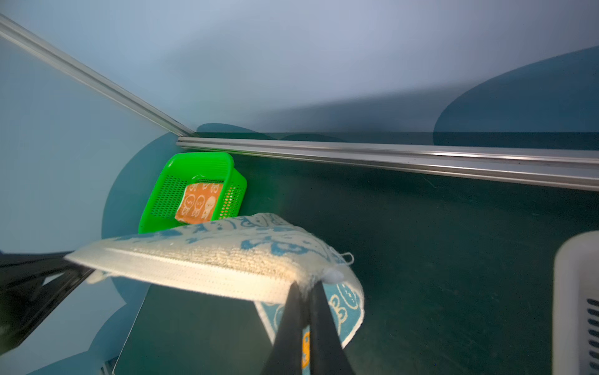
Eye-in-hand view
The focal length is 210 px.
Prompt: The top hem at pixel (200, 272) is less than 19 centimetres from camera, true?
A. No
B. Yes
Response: B. Yes

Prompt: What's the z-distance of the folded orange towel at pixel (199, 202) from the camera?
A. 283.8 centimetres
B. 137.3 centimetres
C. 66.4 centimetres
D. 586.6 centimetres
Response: C. 66.4 centimetres

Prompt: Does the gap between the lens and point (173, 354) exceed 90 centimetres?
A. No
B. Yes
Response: A. No

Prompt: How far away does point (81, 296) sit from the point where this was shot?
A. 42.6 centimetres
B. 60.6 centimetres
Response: B. 60.6 centimetres

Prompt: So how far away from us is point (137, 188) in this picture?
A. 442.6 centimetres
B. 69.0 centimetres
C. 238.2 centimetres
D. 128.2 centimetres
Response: B. 69.0 centimetres

